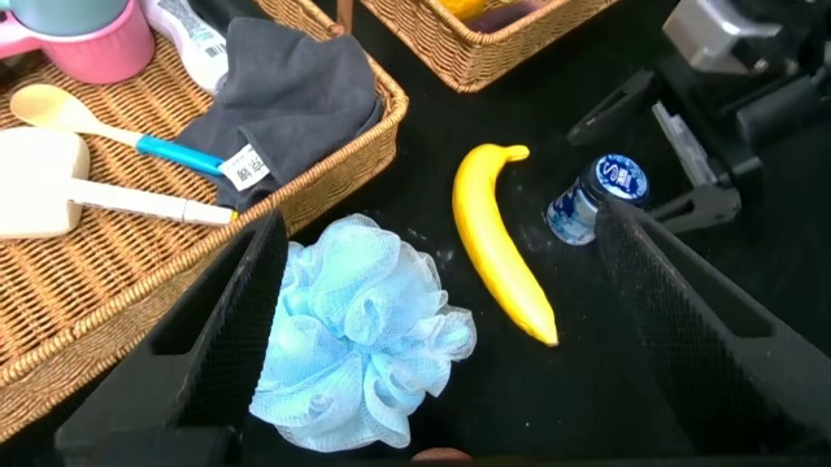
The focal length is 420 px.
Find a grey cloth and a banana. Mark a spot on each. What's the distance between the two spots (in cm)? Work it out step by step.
Grey cloth: at (295, 105), depth ≈ 33.5 cm
Banana: at (500, 266), depth ≈ 32.9 cm
Gap in the image plane ≈ 20.7 cm
Depth gap = 33.5 - 32.9 = 0.6 cm
Total distance = √(gap in the image plane² + depth gap²) = √(20.7² + 0.6²) = 20.7 cm
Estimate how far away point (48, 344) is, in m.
0.225
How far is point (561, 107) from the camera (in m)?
0.446
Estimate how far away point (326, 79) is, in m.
0.328
